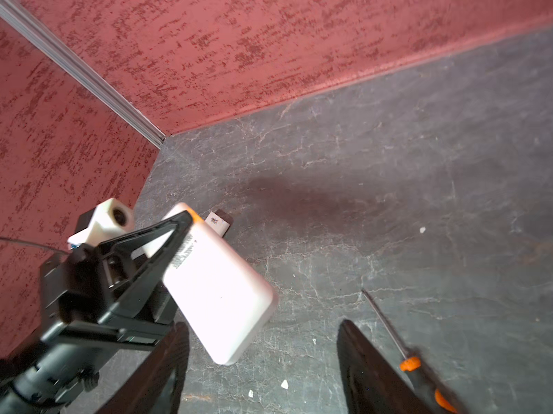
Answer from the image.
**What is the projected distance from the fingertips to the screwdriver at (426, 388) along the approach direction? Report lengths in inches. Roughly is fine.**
2

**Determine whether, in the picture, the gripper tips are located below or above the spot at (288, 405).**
above

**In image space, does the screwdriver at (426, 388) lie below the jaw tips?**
yes

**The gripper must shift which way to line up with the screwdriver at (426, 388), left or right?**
right

